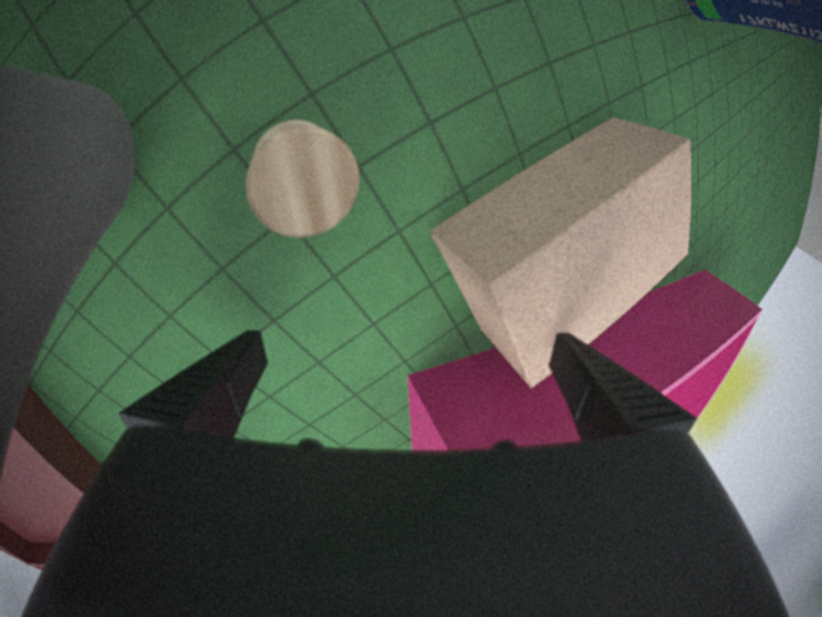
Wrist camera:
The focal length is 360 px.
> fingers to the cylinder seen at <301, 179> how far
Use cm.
about 6.4 centimeters
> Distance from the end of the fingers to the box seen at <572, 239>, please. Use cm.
about 6.1 centimeters
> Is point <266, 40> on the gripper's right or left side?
left
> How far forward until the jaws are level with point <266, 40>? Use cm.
about 0.6 centimeters
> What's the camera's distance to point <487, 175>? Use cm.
about 12.2 centimeters
